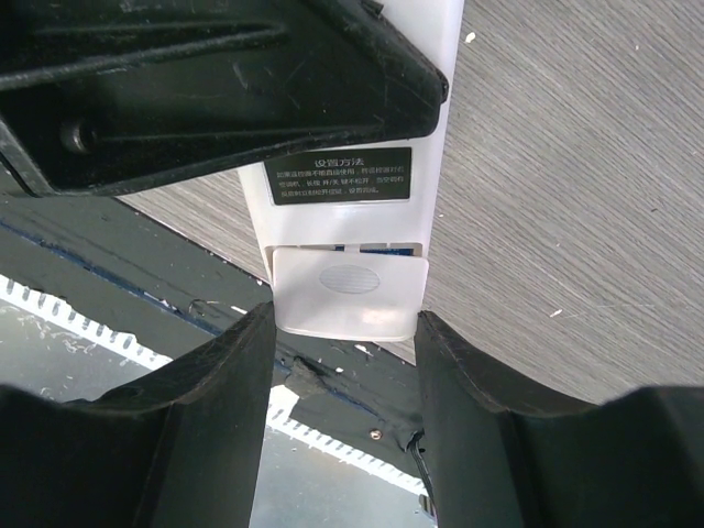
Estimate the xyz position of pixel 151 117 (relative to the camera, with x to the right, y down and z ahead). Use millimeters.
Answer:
(-40, -29, 84)

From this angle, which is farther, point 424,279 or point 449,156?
point 449,156

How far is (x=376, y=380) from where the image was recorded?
0.335 metres

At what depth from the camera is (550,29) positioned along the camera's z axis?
0.680ft

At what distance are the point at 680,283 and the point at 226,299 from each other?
30.3 centimetres

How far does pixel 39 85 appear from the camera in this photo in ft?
0.243

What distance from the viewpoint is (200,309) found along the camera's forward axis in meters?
0.308

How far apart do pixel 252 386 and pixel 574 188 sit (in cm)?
22.1

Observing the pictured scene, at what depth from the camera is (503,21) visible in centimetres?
20.7

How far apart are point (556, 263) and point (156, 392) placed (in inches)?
10.20

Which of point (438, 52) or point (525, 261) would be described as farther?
point (525, 261)

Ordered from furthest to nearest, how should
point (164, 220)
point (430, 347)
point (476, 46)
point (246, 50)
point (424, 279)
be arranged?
point (164, 220) > point (476, 46) > point (424, 279) > point (430, 347) > point (246, 50)

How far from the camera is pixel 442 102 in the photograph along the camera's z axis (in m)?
0.091

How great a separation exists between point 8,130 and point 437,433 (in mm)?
104

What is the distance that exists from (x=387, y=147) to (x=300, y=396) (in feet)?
0.914

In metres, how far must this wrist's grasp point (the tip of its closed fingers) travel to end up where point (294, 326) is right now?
0.018

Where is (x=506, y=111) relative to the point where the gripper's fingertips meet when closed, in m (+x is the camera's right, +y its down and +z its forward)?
(0.084, -0.099, 0.079)

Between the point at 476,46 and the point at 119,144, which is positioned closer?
the point at 119,144

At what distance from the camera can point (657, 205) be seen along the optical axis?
25.0 centimetres

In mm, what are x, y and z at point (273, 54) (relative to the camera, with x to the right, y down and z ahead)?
(-15, -38, 77)

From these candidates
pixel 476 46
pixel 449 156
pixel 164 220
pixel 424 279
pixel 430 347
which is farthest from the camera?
pixel 164 220

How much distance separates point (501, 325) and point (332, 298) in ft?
0.651

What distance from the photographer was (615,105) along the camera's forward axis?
223 millimetres

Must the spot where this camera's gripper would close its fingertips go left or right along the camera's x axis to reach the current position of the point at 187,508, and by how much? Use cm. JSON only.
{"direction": "left", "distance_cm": 2.5}

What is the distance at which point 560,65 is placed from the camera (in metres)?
0.215

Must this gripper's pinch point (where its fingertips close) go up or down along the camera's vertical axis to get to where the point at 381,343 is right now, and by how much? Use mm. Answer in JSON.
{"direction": "down", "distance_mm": 40}

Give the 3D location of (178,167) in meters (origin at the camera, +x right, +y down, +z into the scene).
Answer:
(-0.035, -0.019, 0.087)
